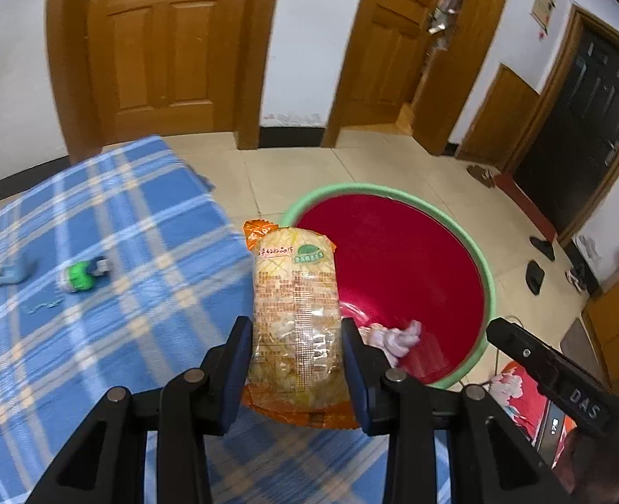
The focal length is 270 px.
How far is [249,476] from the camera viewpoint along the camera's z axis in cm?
10.6

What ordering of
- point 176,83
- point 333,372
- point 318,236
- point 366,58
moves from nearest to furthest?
point 333,372
point 318,236
point 176,83
point 366,58

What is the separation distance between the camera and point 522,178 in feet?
6.039

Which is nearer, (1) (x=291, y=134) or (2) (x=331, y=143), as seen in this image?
(1) (x=291, y=134)

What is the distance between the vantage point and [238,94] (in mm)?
1110

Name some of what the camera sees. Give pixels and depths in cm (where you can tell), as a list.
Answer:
- blue plaid cloth [82, 360]: 11.7 cm
- light blue scrap [12, 272]

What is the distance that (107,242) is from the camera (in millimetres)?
177

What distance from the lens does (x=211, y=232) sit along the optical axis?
0.206 m

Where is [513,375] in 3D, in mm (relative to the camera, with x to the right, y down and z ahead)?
(285, 168, 265)

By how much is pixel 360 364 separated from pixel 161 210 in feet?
0.679

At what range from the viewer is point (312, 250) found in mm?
130

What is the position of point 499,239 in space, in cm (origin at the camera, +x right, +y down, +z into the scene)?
(109.5, -7.3, 127.5)

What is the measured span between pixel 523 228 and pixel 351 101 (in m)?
1.452

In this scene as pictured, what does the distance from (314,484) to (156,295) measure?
0.155 m

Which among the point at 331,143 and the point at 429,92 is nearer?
the point at 331,143

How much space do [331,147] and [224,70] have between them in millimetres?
717

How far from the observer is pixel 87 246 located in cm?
16.9

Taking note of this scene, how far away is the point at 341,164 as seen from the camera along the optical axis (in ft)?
4.416
